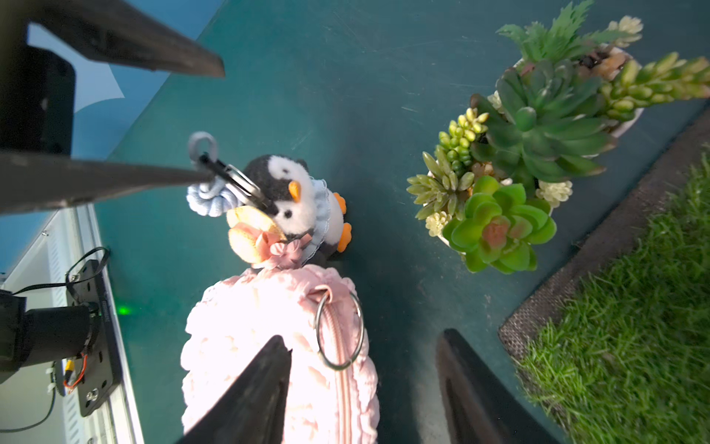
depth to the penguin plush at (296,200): 167 mm
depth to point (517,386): 171 mm
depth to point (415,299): 207 mm
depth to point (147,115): 449 mm
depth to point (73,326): 330 mm
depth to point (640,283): 154 mm
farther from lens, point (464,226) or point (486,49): point (486,49)
